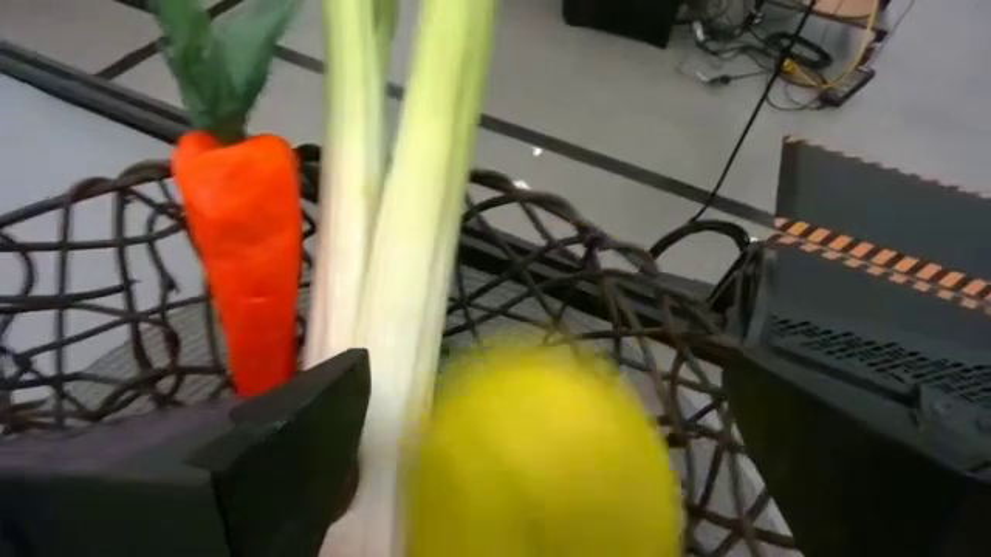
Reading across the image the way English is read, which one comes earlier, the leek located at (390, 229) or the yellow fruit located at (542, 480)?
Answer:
the leek
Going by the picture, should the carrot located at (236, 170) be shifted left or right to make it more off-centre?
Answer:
left
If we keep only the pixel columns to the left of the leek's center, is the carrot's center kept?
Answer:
yes
